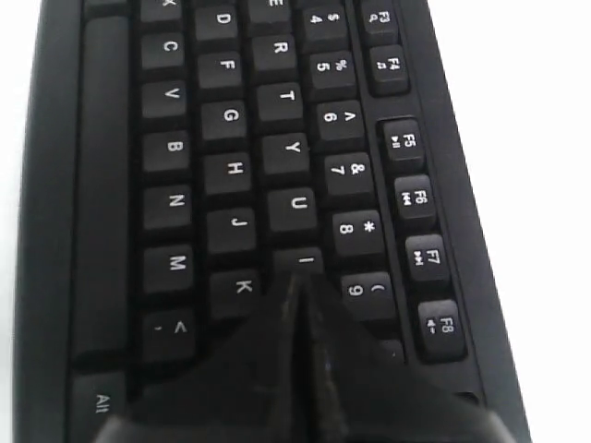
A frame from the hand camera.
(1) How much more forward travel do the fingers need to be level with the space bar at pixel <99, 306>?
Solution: About 12 millimetres along the axis.
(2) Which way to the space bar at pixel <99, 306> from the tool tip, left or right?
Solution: For the space bar at pixel <99, 306>, it's left.
